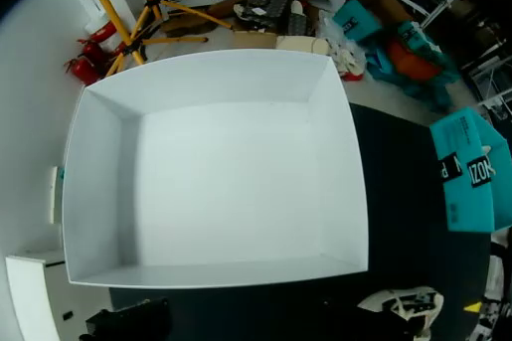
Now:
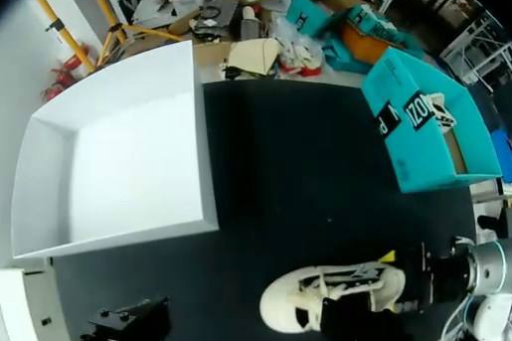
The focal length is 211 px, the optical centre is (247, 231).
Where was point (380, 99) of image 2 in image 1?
[447, 148]
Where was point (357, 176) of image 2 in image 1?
[423, 216]
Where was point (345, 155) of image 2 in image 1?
[417, 196]
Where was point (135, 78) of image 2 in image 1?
[247, 73]
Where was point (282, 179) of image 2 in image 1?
[375, 214]
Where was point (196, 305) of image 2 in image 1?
[290, 325]
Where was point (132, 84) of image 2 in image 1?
[239, 78]
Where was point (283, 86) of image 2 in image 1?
[376, 118]
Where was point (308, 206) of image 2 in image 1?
[390, 240]
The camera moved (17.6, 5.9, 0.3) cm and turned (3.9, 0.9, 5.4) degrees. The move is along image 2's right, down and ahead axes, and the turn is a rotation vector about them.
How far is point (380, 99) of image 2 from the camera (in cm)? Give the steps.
Same point in image 1: (447, 148)
Lens distortion: too large to triangulate
Depth by eye: about 32.5 cm
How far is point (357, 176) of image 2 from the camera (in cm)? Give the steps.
Same point in image 1: (423, 216)
Lens distortion: too large to triangulate
Depth by eye: about 35.7 cm
